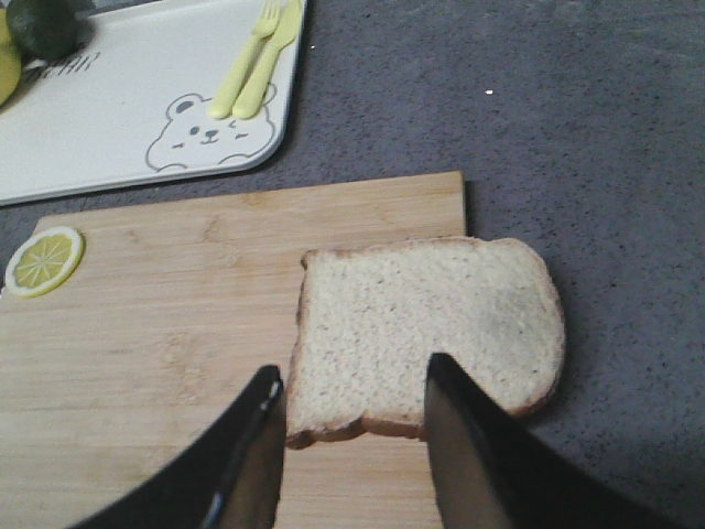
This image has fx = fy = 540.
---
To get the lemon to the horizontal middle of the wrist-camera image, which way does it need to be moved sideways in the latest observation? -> Right
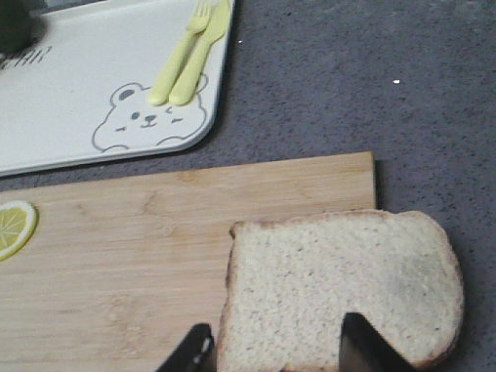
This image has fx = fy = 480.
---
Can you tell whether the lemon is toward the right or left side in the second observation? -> Left
